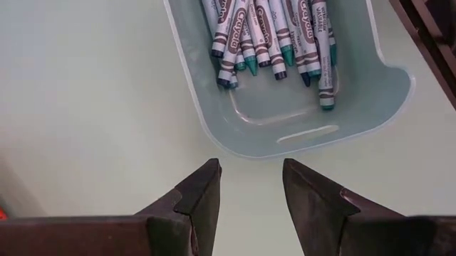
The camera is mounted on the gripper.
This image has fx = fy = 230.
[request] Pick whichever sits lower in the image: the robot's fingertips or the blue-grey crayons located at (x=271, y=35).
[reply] The robot's fingertips
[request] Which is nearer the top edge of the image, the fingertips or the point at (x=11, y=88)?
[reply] The point at (x=11, y=88)
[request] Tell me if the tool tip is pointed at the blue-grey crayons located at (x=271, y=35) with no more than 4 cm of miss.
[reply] No
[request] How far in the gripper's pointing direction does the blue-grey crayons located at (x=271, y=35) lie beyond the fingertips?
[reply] ~3 in
